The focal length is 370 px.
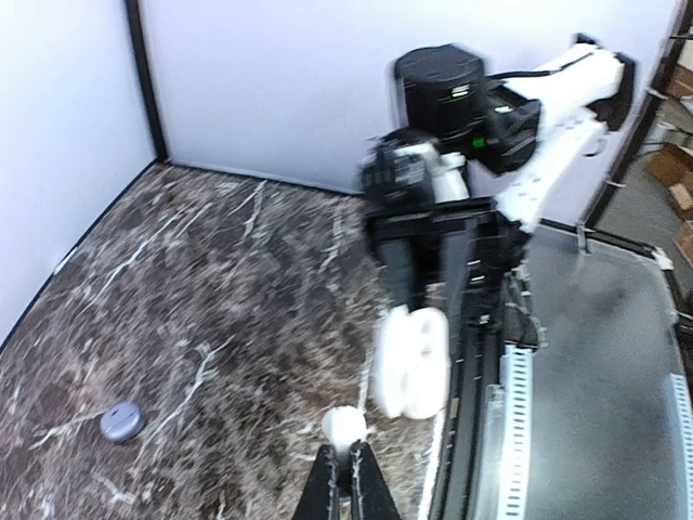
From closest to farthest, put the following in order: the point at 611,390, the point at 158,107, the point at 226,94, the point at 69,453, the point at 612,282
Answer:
the point at 69,453 < the point at 611,390 < the point at 612,282 < the point at 226,94 < the point at 158,107

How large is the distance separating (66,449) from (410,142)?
1.794 feet

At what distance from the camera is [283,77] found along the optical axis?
2.161ft

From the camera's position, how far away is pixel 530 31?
468 millimetres

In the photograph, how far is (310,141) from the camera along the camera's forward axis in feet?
2.46

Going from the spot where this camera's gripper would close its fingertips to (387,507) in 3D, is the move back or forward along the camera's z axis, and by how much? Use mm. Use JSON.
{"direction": "back", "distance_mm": 31}

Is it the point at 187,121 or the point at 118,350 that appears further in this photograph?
the point at 187,121

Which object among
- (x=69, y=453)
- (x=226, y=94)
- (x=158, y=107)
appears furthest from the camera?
(x=158, y=107)

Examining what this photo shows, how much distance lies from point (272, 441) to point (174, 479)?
0.441 ft

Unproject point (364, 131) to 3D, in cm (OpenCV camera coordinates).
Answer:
(5.3, -25.5, 70.0)

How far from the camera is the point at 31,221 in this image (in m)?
0.52

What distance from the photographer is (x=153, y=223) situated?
659 mm

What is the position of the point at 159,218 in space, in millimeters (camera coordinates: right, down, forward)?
(-348, -84, 668)

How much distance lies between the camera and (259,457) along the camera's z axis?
1.314 ft

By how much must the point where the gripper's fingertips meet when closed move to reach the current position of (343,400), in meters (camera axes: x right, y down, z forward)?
(0.006, 0.126, 0.367)

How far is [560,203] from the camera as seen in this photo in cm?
68.2

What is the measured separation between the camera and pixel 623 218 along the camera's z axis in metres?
2.01

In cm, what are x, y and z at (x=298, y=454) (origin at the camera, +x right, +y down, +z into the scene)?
(-4.7, 23.3, 40.7)

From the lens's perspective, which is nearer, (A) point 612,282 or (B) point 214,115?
(A) point 612,282

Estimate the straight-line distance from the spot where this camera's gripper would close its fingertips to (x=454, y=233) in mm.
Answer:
170

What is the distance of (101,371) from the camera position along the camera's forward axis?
1.482 ft

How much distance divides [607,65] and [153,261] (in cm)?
73.7

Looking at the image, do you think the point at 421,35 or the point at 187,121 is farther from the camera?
the point at 187,121

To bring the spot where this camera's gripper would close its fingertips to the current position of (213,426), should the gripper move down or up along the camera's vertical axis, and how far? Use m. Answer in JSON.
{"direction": "down", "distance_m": 0.155}

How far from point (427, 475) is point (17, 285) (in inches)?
28.80

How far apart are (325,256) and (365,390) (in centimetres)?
24.3

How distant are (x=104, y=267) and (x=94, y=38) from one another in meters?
0.46
